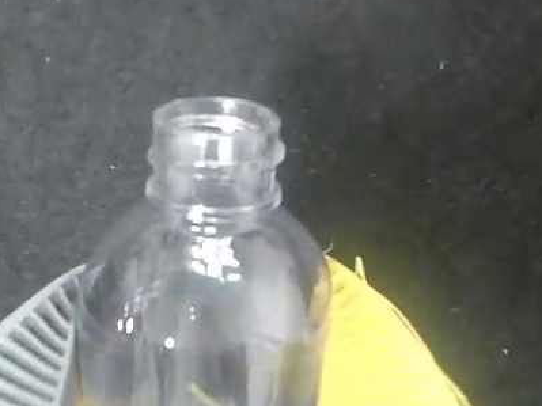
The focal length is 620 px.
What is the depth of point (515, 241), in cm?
14.1
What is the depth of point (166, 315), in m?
0.099
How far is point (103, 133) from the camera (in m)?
0.136
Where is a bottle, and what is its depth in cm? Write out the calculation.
Pixel: (205, 288)
Endpoints: (78, 311), (326, 311)
Size in pixels = 326 - 78 = 248 px
True size ~ 4.3 cm
Distance = focal length * true size / size in pixels = 620 * 4.3 / 248 = 10.8 cm
